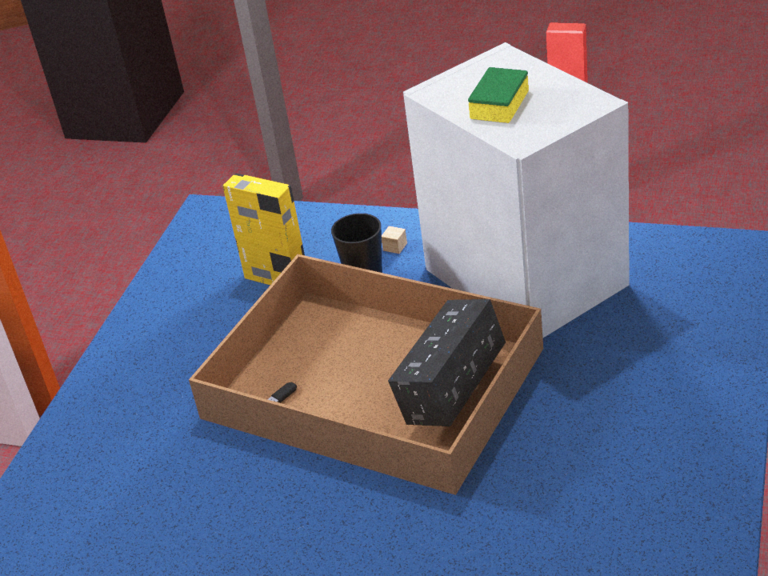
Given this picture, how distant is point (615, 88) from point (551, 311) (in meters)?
2.396

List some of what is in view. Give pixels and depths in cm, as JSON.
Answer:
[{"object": "box", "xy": [447, 362], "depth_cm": 169.6}, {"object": "plug", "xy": [283, 392], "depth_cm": 184.0}]

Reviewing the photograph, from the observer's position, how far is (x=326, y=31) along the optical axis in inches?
183.46

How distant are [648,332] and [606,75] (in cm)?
245.9

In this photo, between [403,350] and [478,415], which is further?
[403,350]

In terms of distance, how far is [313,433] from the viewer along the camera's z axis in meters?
1.730

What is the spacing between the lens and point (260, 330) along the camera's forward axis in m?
1.927

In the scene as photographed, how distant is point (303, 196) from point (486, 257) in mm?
2034

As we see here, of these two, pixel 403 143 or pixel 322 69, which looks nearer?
pixel 403 143

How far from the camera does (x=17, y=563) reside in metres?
1.666

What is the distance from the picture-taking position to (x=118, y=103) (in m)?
4.126

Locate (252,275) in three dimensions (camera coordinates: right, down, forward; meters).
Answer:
(-0.210, -0.020, 2.067)

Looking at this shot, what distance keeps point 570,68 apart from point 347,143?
91.1cm

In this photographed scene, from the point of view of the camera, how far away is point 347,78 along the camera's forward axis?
172.30 inches

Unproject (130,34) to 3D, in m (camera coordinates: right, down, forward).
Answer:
(-0.789, -0.791, 4.042)

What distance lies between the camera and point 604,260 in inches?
74.27

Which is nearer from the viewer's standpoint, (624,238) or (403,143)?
(624,238)

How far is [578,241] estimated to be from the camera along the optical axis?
1.829m
